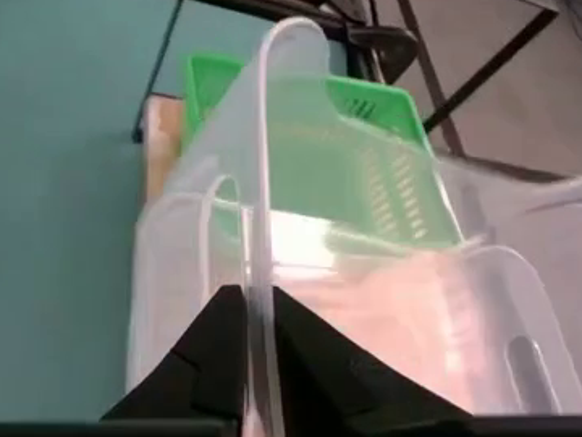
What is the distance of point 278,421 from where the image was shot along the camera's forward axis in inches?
3.49

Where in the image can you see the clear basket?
(377, 309)

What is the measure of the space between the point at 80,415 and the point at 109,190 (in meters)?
0.139

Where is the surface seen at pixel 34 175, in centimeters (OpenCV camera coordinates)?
(-15.8, -2.7, 30.8)

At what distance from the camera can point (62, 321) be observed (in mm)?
275

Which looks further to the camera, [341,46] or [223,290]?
[341,46]

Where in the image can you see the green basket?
(345, 149)

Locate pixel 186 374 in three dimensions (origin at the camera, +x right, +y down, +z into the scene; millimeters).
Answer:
(-14, 20, 68)

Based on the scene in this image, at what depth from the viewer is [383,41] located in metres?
0.490

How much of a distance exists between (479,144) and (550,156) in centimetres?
31.5

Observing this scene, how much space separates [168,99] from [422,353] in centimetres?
21.1

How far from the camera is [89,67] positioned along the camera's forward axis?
14.42 inches

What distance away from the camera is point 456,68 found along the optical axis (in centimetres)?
196.7

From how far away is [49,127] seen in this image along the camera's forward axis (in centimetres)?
32.9

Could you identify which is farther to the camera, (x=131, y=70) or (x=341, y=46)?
(x=341, y=46)

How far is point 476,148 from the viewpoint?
1730 millimetres

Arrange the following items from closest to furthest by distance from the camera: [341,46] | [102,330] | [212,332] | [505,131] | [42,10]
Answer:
[212,332], [102,330], [42,10], [341,46], [505,131]

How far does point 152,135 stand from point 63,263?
3.61 inches

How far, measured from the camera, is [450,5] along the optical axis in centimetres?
220.5
